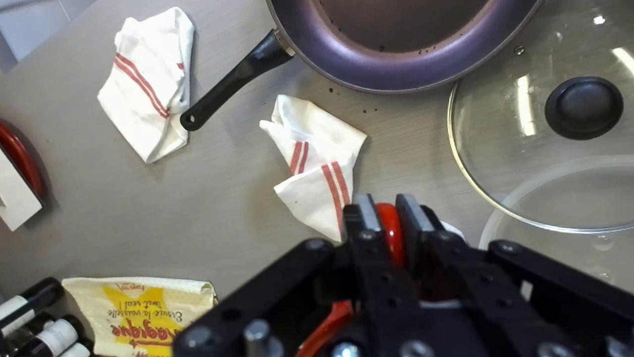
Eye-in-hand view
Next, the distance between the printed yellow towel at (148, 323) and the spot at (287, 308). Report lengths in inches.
39.6 inches

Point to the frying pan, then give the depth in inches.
(406, 44), 17.8 inches

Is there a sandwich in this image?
no

